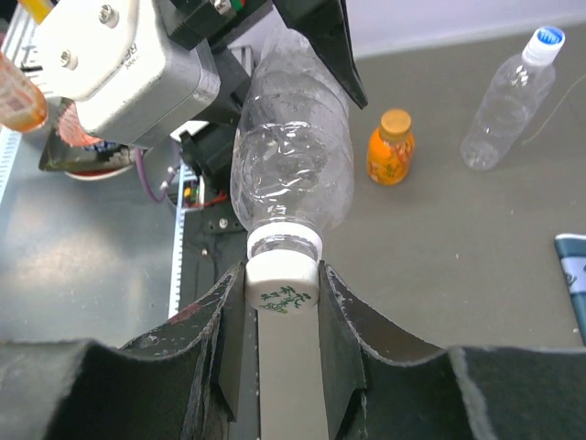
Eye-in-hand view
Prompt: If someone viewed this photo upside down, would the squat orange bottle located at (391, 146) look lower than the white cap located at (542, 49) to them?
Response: No.

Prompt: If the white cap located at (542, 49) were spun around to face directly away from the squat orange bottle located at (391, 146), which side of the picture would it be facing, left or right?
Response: Right.

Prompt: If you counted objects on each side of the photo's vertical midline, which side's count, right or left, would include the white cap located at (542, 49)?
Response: Right.

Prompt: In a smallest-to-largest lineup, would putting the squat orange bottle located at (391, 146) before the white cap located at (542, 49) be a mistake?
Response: Yes.

